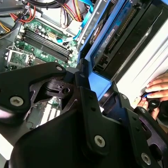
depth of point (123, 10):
5.2 inches
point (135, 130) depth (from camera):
3.3 inches
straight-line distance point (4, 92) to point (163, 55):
18.4 inches
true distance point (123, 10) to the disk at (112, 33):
0.9 inches
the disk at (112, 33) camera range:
5.4 inches
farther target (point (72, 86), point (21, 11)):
Point (21, 11)
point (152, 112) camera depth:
18.7 inches
